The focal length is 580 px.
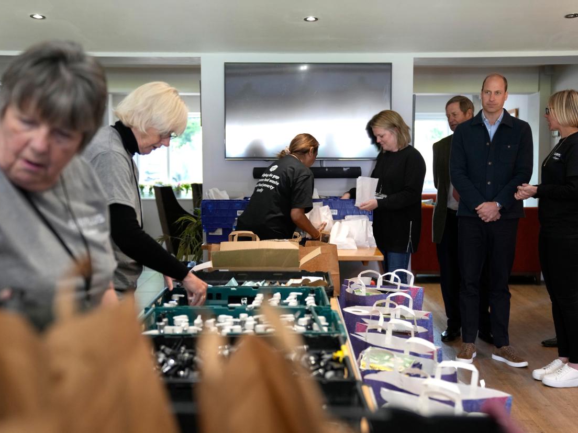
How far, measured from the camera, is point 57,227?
1.02 metres

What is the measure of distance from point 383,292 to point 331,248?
437 mm

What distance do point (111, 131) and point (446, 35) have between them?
3.67 m

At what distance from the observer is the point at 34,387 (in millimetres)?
453

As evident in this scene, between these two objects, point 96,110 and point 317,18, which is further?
point 317,18

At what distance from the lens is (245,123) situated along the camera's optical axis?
17.8ft

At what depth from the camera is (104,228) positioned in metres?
1.20

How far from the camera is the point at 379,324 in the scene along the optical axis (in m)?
2.08

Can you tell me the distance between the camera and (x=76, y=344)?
1.56 ft

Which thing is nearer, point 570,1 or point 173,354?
point 173,354

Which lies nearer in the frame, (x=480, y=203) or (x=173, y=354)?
(x=173, y=354)

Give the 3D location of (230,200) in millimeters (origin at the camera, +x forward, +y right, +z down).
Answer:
(4502, -453, -128)

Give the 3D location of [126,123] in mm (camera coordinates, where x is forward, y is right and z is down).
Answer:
(1868, -520, -299)

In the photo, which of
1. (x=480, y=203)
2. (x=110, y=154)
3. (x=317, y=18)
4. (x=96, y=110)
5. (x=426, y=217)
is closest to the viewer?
(x=96, y=110)

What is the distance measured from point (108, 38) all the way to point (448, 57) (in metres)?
3.08

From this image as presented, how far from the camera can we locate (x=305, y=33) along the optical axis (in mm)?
4709

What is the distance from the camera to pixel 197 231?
613cm

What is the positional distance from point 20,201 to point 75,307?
0.51 metres

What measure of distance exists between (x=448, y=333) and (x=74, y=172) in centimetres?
354

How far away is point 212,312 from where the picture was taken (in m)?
1.64

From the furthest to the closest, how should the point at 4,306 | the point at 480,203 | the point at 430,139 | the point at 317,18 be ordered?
the point at 430,139, the point at 317,18, the point at 480,203, the point at 4,306

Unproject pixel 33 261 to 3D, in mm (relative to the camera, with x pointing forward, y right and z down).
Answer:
(972, -426, 75)

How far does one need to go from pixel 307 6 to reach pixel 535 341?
2862 millimetres
